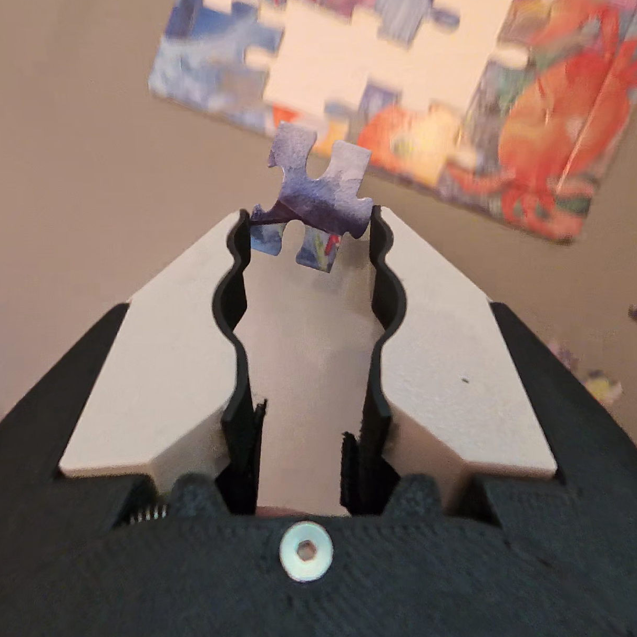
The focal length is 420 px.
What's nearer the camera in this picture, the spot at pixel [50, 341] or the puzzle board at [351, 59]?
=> puzzle board at [351, 59]
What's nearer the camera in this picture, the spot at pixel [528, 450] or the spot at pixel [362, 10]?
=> spot at pixel [528, 450]
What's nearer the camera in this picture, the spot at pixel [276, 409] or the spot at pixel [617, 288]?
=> spot at pixel [617, 288]
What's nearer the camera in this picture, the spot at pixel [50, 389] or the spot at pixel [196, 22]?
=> spot at pixel [50, 389]
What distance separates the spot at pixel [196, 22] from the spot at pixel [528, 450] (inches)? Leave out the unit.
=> 9.0
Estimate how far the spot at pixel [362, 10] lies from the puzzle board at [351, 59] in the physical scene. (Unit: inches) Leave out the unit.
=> 0.9
